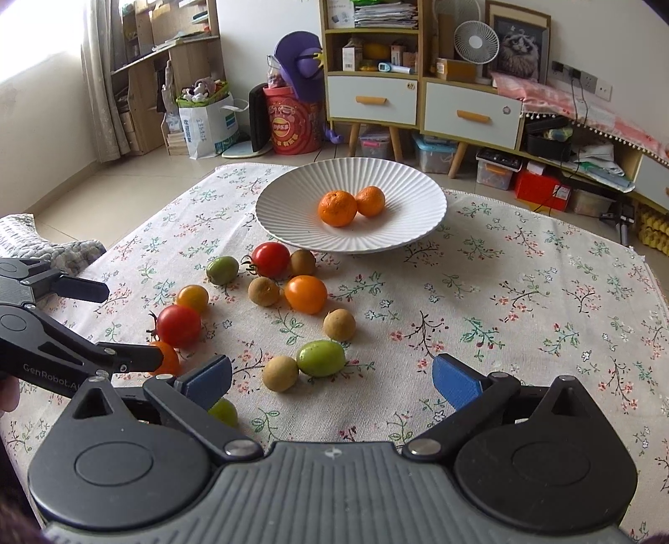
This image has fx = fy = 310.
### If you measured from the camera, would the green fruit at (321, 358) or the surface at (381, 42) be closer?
The green fruit at (321, 358)

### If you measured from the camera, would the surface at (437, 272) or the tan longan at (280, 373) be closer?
The tan longan at (280, 373)

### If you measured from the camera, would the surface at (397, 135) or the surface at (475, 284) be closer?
The surface at (475, 284)

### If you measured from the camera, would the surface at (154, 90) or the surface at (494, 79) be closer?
The surface at (494, 79)

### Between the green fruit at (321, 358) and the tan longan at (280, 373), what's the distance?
3.0cm

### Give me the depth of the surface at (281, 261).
29.4cm

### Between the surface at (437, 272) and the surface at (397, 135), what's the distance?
103.7cm

